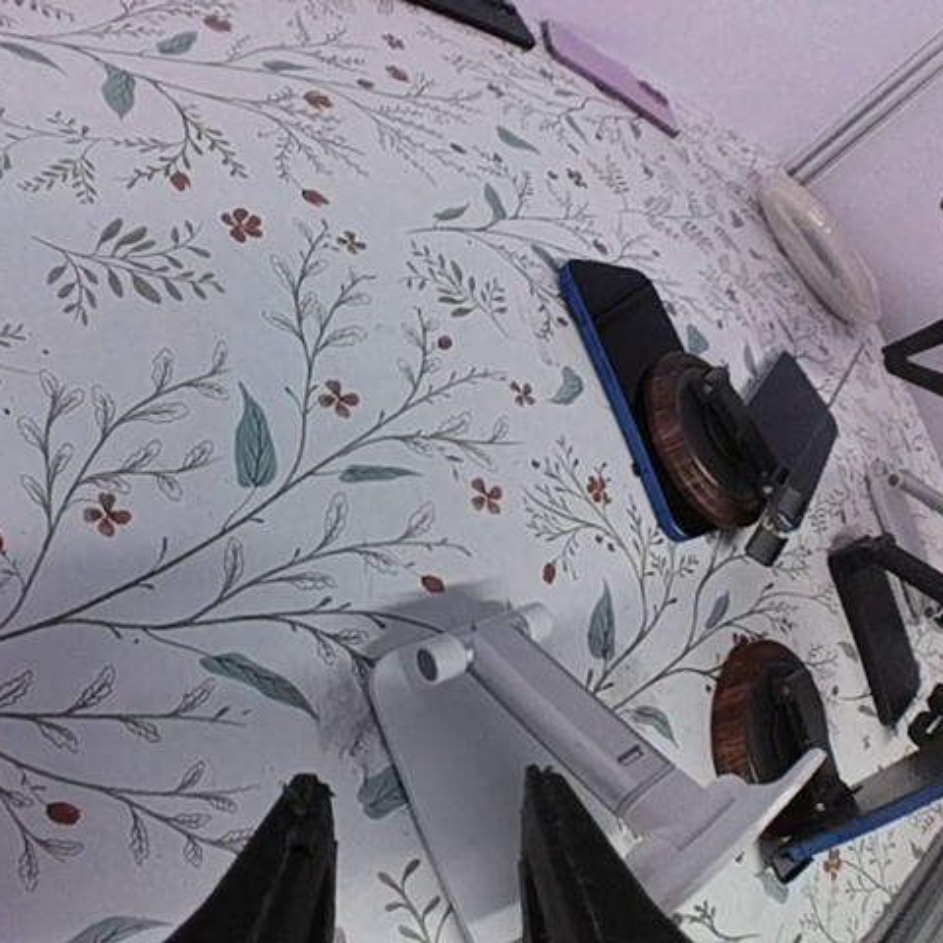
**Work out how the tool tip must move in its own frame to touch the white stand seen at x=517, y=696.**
right 2.3 cm, down 3.8 cm and forward 6.1 cm

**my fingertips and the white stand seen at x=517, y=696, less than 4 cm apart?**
no

